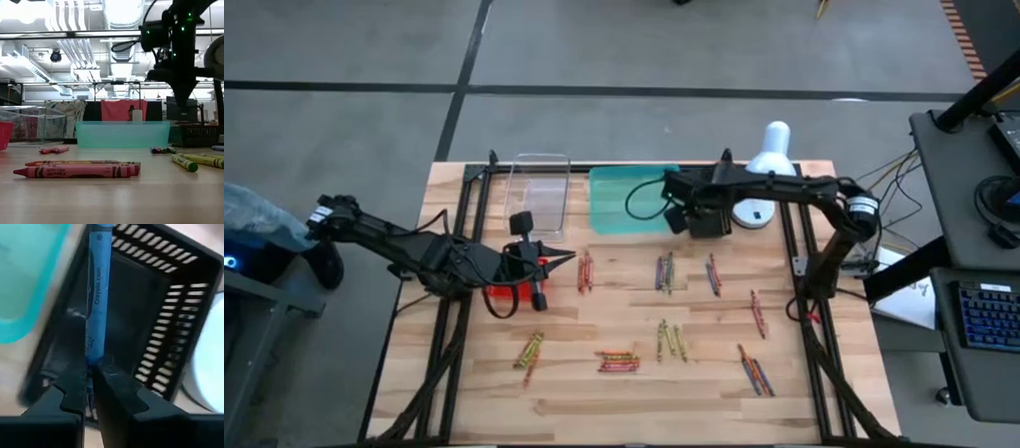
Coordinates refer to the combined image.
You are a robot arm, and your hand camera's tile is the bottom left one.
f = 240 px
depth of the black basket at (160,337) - 22 cm
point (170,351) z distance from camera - 21 cm
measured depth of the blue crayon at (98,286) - 9 cm
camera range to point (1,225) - 18 cm
